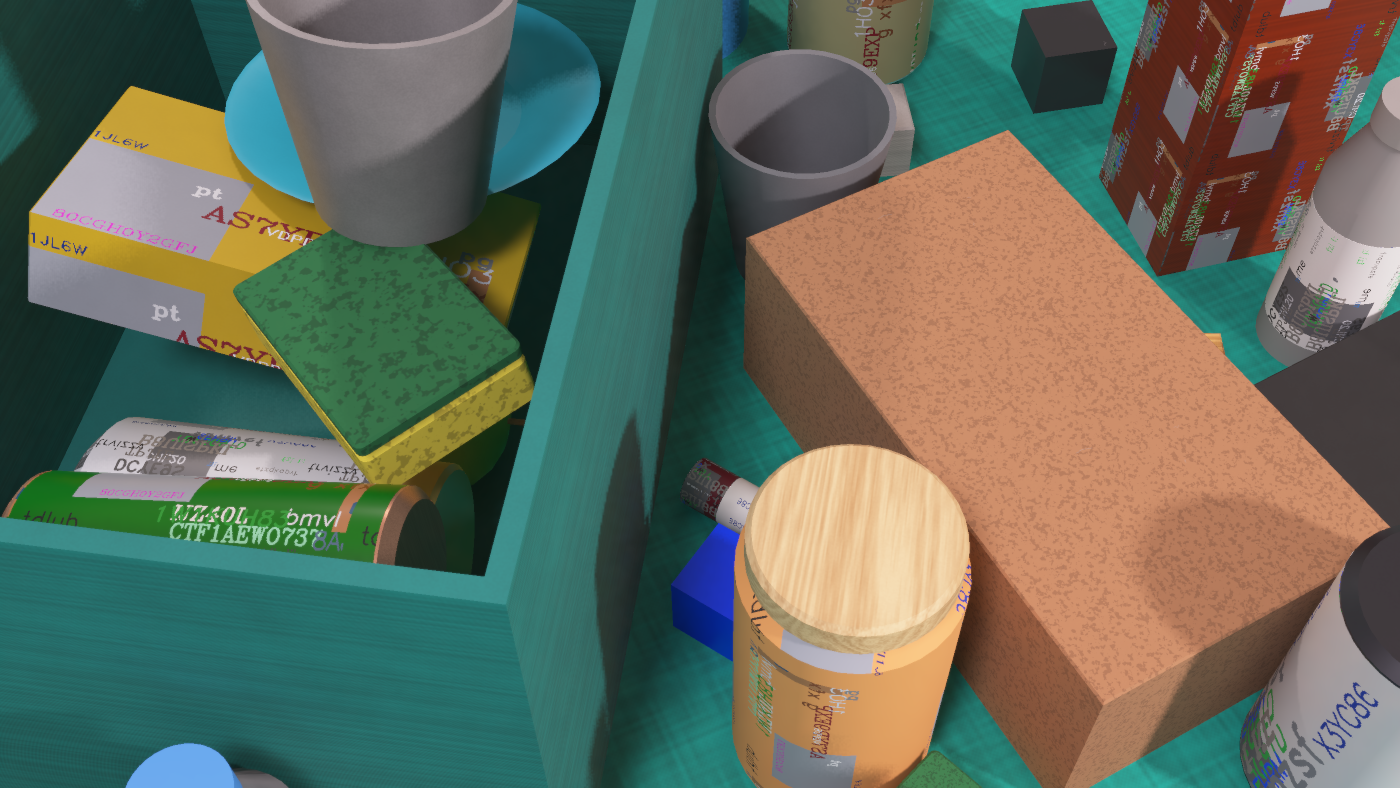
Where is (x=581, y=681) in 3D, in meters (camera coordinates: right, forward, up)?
(-0.038, 0.486, -0.092)

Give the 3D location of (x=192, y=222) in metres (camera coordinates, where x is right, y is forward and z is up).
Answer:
(-0.183, 0.547, 0.062)

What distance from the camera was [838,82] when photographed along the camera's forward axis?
0.67 meters

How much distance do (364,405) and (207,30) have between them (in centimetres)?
33.2

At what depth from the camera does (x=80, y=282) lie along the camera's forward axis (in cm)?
54.4

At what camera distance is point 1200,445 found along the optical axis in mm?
543

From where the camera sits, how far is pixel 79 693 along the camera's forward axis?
1.439ft

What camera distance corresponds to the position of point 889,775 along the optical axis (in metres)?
0.52

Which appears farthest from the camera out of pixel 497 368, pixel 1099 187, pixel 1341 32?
pixel 1099 187

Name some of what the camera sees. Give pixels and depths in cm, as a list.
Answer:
- jar [845,618]: 43.9 cm
- sponge [386,350]: 49.9 cm

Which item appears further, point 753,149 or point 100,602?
point 753,149

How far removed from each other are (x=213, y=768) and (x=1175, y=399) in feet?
1.16

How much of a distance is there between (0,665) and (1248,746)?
1.374 feet

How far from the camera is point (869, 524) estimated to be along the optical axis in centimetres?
45.8

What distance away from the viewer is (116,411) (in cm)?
66.1

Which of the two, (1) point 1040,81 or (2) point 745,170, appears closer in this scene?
(2) point 745,170

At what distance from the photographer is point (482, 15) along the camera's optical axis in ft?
1.72

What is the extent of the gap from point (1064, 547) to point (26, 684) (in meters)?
0.33
